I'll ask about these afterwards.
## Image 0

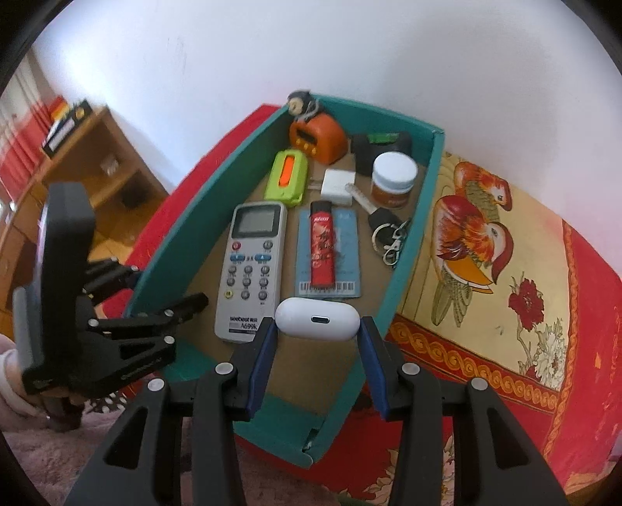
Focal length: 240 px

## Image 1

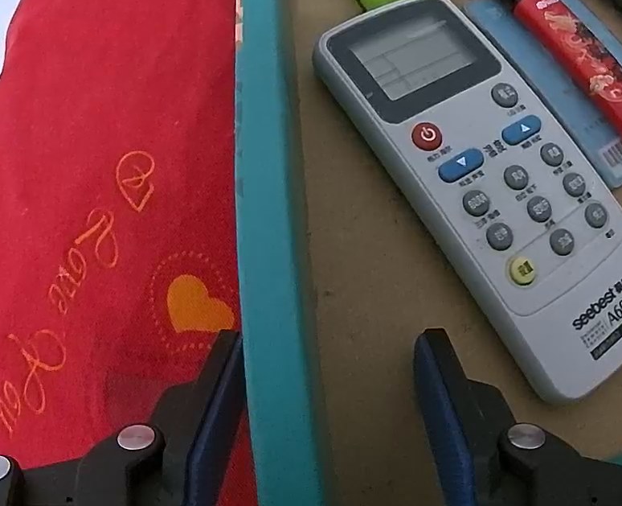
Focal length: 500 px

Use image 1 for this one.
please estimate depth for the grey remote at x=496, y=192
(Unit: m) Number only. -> 0.12
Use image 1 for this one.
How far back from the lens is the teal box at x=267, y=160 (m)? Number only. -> 0.09
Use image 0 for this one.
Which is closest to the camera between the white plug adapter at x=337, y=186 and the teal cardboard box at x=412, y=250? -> teal cardboard box
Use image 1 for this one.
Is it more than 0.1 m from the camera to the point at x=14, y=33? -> yes
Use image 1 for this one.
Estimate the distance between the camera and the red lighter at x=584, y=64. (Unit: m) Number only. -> 0.14
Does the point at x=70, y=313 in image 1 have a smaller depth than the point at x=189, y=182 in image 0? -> yes
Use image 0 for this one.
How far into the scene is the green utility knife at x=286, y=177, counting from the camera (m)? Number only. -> 0.22
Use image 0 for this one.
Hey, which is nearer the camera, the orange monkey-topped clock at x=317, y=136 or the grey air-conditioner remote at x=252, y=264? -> grey air-conditioner remote
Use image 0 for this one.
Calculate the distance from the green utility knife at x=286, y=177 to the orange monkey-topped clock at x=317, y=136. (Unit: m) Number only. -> 0.05
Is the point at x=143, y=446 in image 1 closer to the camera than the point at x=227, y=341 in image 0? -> yes
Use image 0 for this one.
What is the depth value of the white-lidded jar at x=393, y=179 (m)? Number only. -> 0.18
